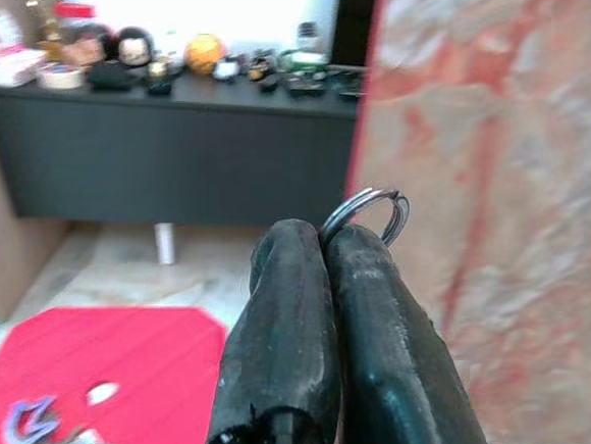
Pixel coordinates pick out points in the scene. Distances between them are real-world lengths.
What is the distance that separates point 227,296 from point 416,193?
923mm

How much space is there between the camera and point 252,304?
0.209 ft

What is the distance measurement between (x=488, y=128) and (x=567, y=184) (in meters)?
0.12

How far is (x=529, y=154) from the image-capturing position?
1.323 ft

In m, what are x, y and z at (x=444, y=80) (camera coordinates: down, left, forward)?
(-0.122, -0.128, 0.356)

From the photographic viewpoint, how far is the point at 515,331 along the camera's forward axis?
1.750ft

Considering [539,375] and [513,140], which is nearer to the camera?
[513,140]

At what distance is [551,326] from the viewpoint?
53.7 centimetres

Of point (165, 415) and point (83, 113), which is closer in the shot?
point (165, 415)

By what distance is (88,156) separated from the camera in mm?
999

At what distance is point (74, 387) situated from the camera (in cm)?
44.8

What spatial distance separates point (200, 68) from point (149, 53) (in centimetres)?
15.2

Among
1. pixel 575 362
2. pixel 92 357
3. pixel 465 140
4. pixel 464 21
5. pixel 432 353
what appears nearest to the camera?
pixel 432 353

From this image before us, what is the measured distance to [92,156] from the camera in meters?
1.00

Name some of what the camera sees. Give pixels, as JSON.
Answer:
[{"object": "silver key ring", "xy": [370, 200]}]

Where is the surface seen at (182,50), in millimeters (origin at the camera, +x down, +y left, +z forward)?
(-501, 332, 1193)

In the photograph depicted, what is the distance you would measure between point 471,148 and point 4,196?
1.10 meters

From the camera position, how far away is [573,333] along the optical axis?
0.55m
